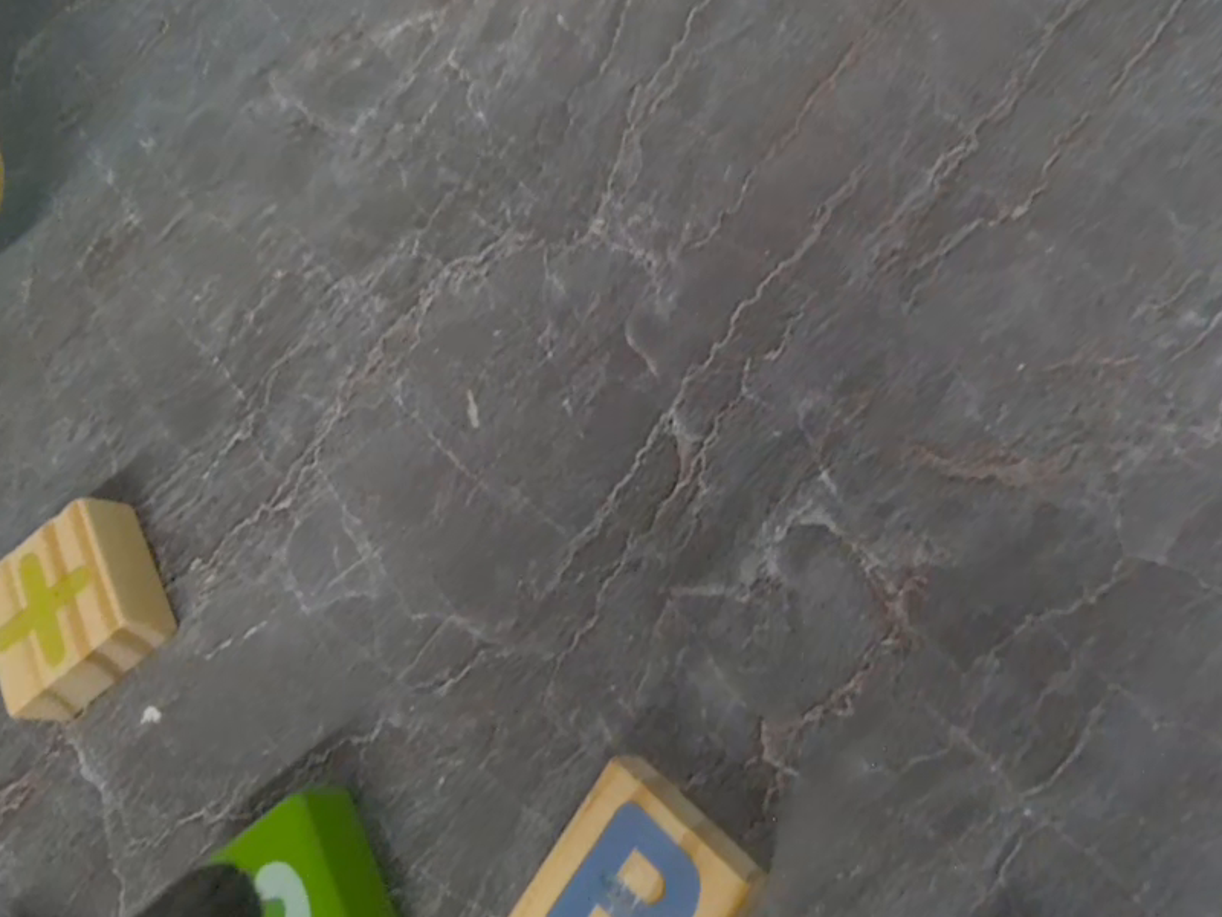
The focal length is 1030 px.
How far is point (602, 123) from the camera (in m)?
0.23
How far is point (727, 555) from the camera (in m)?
0.19
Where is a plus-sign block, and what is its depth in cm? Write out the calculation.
Location: (77, 610)
Edge pixels: (18, 548), (122, 674)
Size in the image = sqrt((122 - 18)^2 + (674 - 548)^2) = 163 px
True size ≈ 3.3 cm
Distance from the camera = focal length * true size / size in the image = 1030 * 3.3 / 163 = 20.9 cm
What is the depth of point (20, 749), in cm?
21.3
